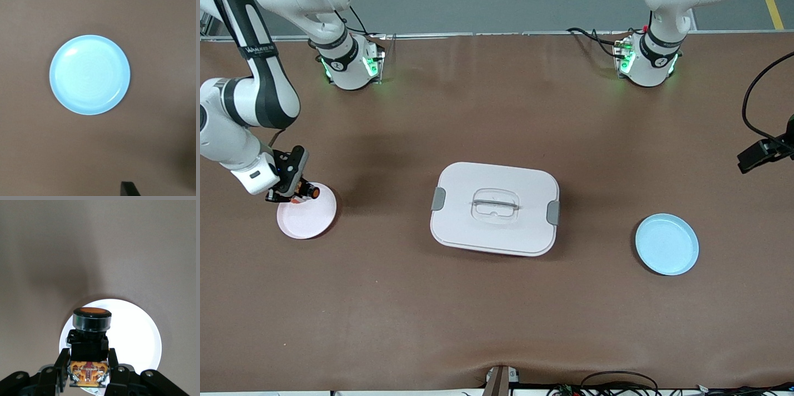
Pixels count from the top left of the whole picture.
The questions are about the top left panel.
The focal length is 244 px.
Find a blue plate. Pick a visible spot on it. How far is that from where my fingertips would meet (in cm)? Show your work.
Where the fingertips would meet: pixel (48, 195), depth ≈ 16.4 cm
Blue plate: pixel (90, 75), depth ≈ 57.6 cm
Forward = object depth − fingertip depth = 57.6 − 16.4 = 41.2 cm
Right of the fingertips ≈ 7.3 cm
Down from the fingertips ≈ -12.9 cm
Total distance = √(forward² + right² + down²) = √(41.2² + 7.3² + (-12.9)²) = 43.8 cm
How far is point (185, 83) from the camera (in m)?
0.56
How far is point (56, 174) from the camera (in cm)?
63.3
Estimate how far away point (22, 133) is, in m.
0.63
